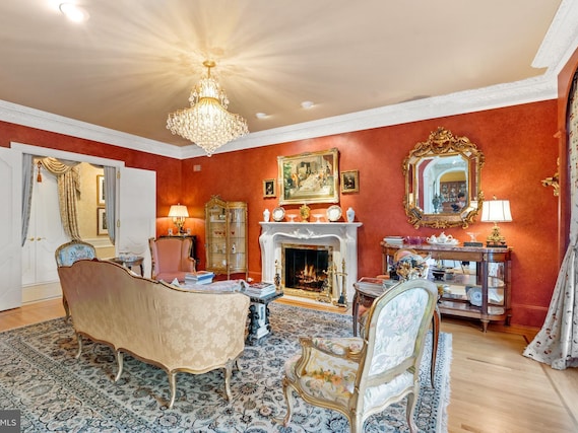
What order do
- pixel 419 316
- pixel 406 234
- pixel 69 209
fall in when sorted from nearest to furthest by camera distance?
pixel 419 316 → pixel 406 234 → pixel 69 209

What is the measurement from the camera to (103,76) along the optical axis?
11.2 ft

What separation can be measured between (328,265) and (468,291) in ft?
6.36

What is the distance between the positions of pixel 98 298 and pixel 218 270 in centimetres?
350

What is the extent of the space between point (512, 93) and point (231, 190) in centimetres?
456

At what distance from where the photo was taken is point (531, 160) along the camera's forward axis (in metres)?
3.85

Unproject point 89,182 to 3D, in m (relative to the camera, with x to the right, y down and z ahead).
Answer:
(-4.68, -0.81, 7.12)

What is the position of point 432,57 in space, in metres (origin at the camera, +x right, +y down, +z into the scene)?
(1.43, -1.60, 3.20)

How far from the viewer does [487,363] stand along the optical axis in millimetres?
2983

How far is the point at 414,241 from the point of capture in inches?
167

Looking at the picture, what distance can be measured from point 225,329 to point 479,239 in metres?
3.49

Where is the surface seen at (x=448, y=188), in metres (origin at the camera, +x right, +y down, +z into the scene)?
(2.12, -0.38, 4.26)

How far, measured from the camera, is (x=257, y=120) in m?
5.01

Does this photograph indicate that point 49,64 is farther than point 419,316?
Yes

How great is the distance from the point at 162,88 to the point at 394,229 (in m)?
3.66

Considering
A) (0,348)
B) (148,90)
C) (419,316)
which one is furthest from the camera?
(148,90)

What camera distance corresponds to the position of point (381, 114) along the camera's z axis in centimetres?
465

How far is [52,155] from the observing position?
4.75 metres

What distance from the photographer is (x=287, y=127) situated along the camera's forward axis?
5418mm

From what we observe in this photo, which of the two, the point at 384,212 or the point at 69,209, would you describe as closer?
the point at 384,212

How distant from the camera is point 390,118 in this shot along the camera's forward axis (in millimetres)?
4618

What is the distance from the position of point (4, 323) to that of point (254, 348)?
3.28 m
